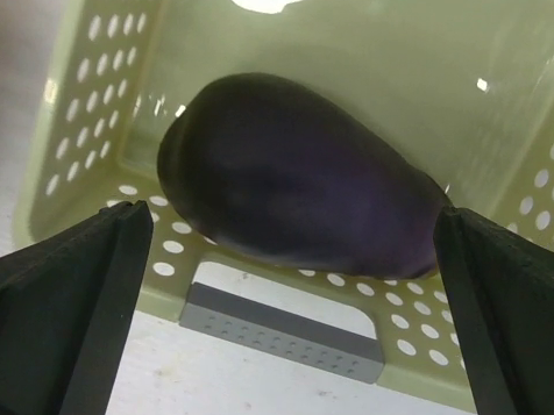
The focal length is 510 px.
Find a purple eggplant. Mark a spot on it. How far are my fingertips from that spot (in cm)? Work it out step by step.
Where the fingertips would meet: pixel (291, 213), depth ~ 14.9 cm
Purple eggplant: pixel (285, 181), depth ~ 18.7 cm
Ahead = object depth - fingertip depth = 18.7 - 14.9 = 3.8 cm
Right of the fingertips ~ -0.3 cm
Down from the fingertips ~ -0.7 cm
Total distance = sqrt(ahead**2 + right**2 + down**2) = sqrt(3.8**2 + (-0.3)**2 + (-0.7)**2) = 3.9 cm
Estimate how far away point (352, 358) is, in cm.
19.0
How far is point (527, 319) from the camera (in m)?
0.09
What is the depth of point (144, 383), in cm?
29.1
